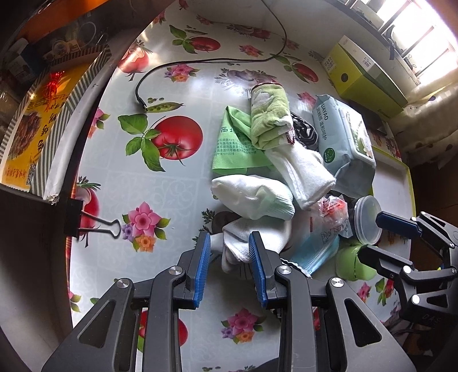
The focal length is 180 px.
Quick one: in the image, is the wipes pack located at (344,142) right of the green cloth located at (271,115) or left of it?
right
Which way along the image's horizontal axis does the wipes pack need to go to meet the white sock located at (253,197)? Reply with left or right.
left
Toward the green cloth located at (271,115), does the white sock need to move up or down in the image?
up
Considering only width, is the white sock too wide to pass between fingers opened to 6 centimetres?
no
